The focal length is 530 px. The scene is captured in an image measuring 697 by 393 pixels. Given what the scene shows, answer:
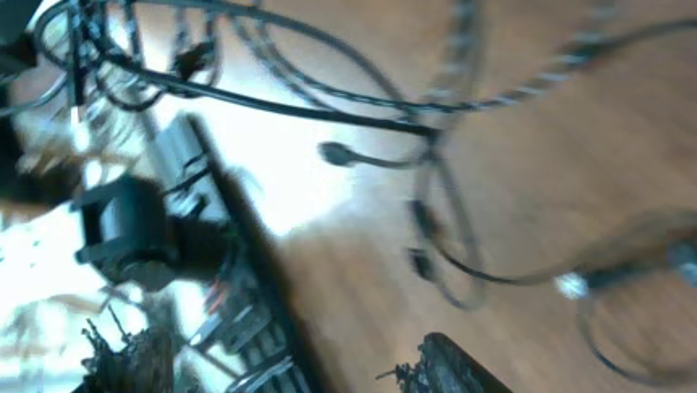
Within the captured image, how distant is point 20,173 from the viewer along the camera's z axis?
61.40 inches

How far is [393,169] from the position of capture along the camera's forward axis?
0.460 metres

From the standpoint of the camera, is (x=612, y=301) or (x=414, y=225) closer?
(x=612, y=301)

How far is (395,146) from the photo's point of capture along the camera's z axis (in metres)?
0.464

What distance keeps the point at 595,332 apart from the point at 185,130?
0.466 m

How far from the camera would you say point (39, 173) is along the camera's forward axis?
5.591ft

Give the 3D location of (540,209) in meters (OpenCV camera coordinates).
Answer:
(0.135, 0.008, 0.386)

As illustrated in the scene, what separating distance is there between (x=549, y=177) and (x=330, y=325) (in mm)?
220

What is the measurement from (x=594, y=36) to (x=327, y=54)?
0.807ft

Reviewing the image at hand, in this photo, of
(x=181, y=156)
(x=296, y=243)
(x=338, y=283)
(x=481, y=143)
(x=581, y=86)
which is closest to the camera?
(x=581, y=86)

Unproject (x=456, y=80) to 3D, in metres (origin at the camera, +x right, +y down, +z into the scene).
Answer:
(0.089, -0.097, 0.440)

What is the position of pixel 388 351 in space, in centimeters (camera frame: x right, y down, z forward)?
(3.1, 12.4, 43.4)

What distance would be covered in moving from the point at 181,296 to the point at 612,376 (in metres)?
0.394

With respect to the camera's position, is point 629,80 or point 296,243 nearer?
point 629,80

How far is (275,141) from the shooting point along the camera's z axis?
0.548 m

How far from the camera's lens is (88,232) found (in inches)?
15.92

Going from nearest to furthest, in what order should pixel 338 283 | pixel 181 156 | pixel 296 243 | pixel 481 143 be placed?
pixel 481 143 → pixel 338 283 → pixel 296 243 → pixel 181 156

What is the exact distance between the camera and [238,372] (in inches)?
19.41

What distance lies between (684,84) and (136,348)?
0.375m

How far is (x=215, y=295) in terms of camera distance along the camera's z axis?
514 mm

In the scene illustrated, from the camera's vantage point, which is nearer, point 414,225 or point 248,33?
point 414,225

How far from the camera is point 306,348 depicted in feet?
1.575

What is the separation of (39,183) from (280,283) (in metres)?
1.513
